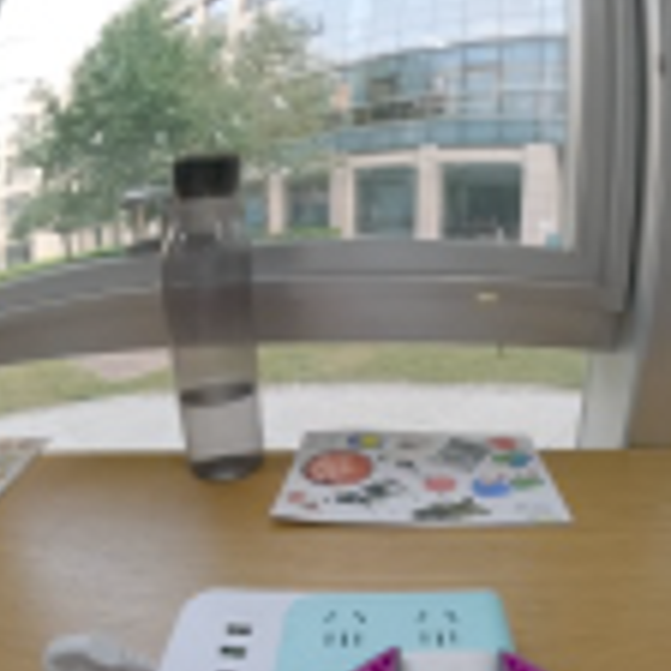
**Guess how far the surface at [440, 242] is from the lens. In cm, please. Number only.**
48.9

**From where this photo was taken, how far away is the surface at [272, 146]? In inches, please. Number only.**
20.3

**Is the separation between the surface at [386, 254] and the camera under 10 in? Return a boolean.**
false

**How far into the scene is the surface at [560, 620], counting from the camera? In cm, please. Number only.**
23.0

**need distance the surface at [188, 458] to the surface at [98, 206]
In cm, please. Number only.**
32.4

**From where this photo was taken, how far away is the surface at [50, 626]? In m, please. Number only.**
0.242

